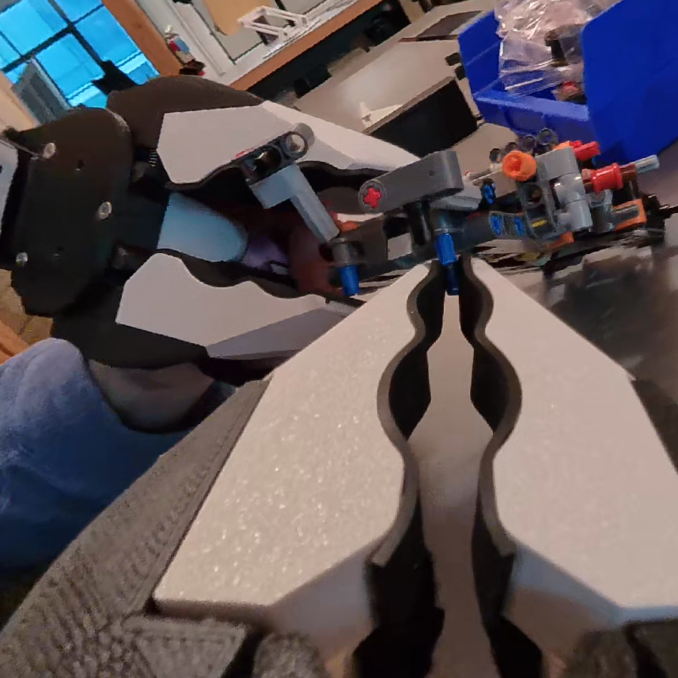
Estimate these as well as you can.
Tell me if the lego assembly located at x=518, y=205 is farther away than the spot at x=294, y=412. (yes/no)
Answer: yes
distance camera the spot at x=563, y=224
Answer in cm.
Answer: 15.7 cm
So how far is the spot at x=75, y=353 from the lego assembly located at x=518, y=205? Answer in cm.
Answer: 24.0 cm
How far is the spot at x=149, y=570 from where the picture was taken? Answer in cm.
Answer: 7.2 cm
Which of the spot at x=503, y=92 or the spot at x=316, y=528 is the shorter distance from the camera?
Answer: the spot at x=316, y=528
